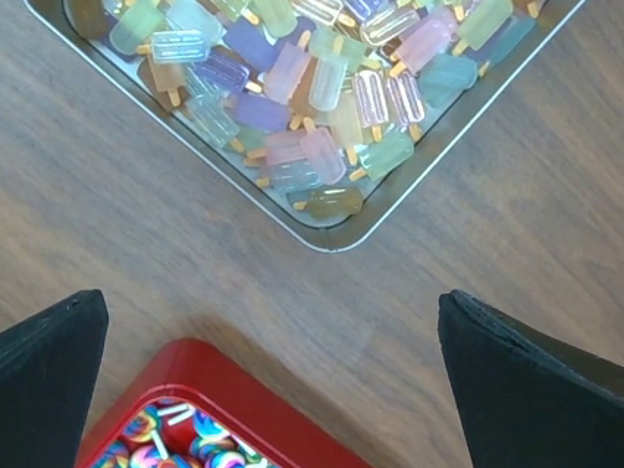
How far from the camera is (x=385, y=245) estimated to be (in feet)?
1.026

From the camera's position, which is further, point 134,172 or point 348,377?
point 348,377

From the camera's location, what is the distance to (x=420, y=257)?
1.035 ft

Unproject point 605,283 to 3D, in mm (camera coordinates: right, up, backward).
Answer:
(161, -27, -326)

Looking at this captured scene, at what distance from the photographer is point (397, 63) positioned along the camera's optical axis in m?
0.280

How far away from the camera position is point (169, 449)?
0.325 m

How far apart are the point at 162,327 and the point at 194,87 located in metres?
0.132

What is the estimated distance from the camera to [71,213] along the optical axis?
11.72 inches

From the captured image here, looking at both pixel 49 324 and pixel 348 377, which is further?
pixel 348 377

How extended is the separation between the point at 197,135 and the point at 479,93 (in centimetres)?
13.8

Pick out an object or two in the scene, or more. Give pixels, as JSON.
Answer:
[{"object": "silver tin", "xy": [392, 182]}]

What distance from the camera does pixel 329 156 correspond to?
28.9cm

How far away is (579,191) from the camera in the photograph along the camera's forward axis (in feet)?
1.026

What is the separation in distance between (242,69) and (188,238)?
0.092 meters

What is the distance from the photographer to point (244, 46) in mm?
275

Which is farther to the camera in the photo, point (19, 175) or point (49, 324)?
point (19, 175)

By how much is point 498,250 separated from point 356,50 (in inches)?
5.15

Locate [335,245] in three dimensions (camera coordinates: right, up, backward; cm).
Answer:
(1.0, -0.5, -26.8)
